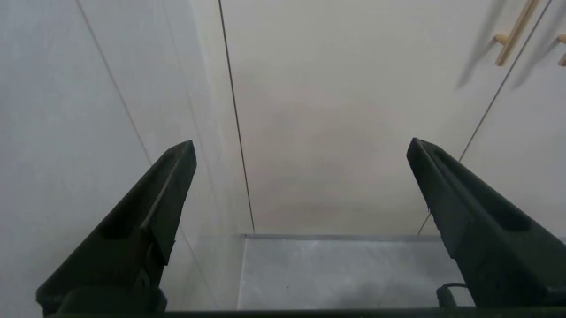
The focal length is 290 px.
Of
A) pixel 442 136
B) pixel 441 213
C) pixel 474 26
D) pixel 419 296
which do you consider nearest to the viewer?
pixel 441 213

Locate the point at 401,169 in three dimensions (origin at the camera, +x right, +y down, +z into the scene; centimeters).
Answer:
(22.1, 1.1, 53.2)

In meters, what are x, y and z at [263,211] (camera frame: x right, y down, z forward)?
(-0.043, 0.107, 0.643)

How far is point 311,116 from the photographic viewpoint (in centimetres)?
44.3

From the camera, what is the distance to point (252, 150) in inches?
19.67

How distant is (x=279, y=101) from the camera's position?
42.1 cm

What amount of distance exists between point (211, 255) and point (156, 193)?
15.11 inches

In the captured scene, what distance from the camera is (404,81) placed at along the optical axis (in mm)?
402

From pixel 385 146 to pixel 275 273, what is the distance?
17.14 inches

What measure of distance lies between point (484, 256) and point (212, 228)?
409 mm

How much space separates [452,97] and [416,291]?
51.2 cm

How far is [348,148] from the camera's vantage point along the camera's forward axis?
49.5cm

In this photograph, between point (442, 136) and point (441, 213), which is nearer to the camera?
point (441, 213)

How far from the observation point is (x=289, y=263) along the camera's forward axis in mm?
746

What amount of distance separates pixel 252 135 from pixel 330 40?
0.19 m

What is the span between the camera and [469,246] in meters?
0.09

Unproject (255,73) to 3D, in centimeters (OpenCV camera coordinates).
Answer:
(-3.7, -12.2, 39.0)

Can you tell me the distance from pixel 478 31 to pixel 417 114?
5.14 inches

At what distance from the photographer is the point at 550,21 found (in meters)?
0.34

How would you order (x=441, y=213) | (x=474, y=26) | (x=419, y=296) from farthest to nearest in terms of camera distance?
(x=419, y=296)
(x=474, y=26)
(x=441, y=213)

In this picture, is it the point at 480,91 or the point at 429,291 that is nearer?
the point at 480,91

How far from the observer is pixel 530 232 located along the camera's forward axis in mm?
77

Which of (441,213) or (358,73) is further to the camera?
(358,73)
